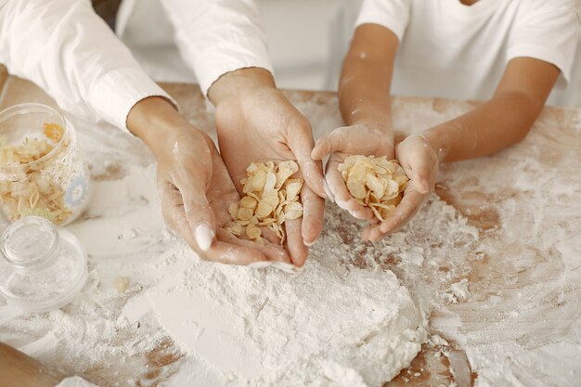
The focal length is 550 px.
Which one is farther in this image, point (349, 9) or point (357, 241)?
point (349, 9)

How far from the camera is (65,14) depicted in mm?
1029

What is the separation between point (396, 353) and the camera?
0.78 meters

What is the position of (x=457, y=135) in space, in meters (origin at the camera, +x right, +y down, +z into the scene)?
(0.30, -0.11, 0.99)

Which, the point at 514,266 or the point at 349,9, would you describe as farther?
the point at 349,9

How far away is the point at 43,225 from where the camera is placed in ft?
2.79

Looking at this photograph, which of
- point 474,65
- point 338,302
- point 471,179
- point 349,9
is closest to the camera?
point 338,302

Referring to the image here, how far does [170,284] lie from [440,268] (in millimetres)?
438

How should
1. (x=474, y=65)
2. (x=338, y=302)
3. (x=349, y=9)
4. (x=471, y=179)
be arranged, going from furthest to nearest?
1. (x=349, y=9)
2. (x=474, y=65)
3. (x=471, y=179)
4. (x=338, y=302)

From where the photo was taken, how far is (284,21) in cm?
234

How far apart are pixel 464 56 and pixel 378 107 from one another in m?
0.39

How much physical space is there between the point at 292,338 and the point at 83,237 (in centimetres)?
41

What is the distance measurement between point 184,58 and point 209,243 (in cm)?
57

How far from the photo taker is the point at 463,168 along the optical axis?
105cm

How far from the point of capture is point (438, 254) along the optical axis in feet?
3.00

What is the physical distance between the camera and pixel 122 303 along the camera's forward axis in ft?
2.81

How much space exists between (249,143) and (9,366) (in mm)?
512

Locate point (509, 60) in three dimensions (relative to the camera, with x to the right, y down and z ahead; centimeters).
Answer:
(45, -27, 113)

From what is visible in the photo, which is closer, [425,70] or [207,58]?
[207,58]

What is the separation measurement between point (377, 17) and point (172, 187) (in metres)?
0.60

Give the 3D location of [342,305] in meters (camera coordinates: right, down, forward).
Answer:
(0.08, 0.17, 0.83)

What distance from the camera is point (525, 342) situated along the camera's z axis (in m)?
0.81

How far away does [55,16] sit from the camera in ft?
3.34
